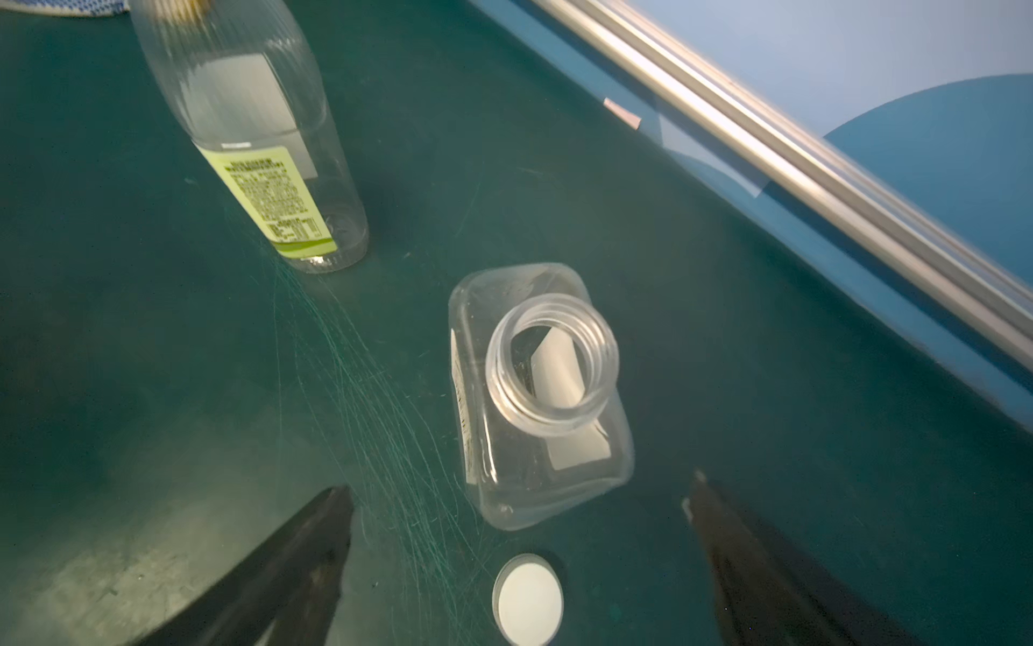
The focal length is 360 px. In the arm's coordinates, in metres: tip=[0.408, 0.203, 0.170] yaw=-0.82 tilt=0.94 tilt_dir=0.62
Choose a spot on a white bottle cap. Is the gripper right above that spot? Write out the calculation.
White bottle cap: pixel (529, 593)
Going straight down, the gripper lands at: (480, 503)
Offset right in the image ≈ 0.030 m
Offset up in the image ≈ -0.043 m
Image right, in the arm's axes = (cos(yaw), sin(yaw)) = (cos(-0.82), sin(-0.82)) = (0.682, -0.731)
Image up, in the arm's axes = (-sin(yaw), cos(yaw)) = (0.731, 0.682)
Move = offset right × image right + offset up × image up = 0.030 × (0.682, -0.731) + (-0.043) × (0.731, 0.682) = (-0.011, -0.051) m
Goal = tip + move = (0.408, 0.203) + (-0.011, -0.051) = (0.397, 0.152) m
Length of the move = √((-0.011)² + (-0.051)²) = 0.052 m
Lined up (within 0.02 m)? 0.052 ≥ 0.02, so no
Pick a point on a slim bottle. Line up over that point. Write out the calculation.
Slim bottle: pixel (227, 52)
Going straight down, the gripper lands at: (480, 503)
Offset right in the image ≈ -0.122 m
Offset up in the image ≈ 0.144 m
Image right, in the arm's axes = (cos(yaw), sin(yaw)) = (cos(-0.82), sin(-0.82)) = (0.682, -0.731)
Image up, in the arm's axes = (-sin(yaw), cos(yaw)) = (0.731, 0.682)
Move = offset right × image right + offset up × image up = -0.122 × (0.682, -0.731) + 0.144 × (0.731, 0.682) = (0.022, 0.187) m
Goal = tip + move = (0.408, 0.203) + (0.022, 0.187) = (0.430, 0.390) m
Length of the move = √(0.022² + 0.187²) = 0.188 m
Lined up before moving (within 0.02 m)? 0.188 ≥ 0.02, so no
